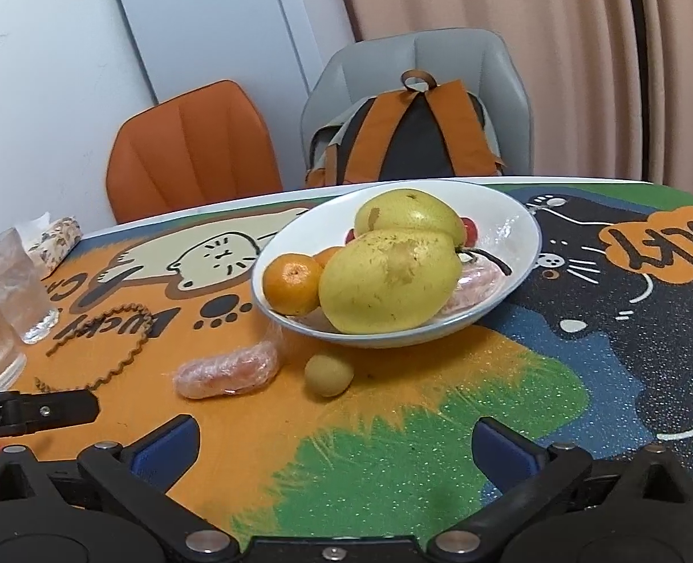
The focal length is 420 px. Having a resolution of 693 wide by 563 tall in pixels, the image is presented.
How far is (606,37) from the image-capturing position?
102.4 centimetres

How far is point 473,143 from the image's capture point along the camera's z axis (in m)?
0.64

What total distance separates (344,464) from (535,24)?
1.45 metres

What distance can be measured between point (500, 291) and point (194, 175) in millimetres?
1049

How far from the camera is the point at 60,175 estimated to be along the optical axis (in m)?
0.87

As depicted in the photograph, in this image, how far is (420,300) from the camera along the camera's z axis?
0.21 m

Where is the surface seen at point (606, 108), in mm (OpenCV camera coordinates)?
(886, -610, 1171)

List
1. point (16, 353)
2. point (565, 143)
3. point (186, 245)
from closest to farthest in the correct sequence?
point (16, 353) < point (186, 245) < point (565, 143)

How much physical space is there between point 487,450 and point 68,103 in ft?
3.95

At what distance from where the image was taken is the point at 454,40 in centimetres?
72.2

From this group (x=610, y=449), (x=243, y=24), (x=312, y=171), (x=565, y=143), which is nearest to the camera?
(x=610, y=449)

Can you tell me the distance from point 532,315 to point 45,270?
2.247 ft

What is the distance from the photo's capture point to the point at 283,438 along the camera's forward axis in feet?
0.74

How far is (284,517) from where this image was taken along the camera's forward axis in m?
0.18

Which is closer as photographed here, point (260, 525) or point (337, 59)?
point (260, 525)

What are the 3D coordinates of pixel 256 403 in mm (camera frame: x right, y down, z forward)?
(-56, 75, 252)

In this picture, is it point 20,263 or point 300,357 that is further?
point 20,263

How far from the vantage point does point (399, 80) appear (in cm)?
79.7

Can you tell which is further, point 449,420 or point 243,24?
point 243,24

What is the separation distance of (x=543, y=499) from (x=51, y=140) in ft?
3.82

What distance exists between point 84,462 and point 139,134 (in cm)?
118.5

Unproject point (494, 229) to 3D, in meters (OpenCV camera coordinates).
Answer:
(0.113, -0.041, 0.310)

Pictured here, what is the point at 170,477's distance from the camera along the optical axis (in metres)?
0.10
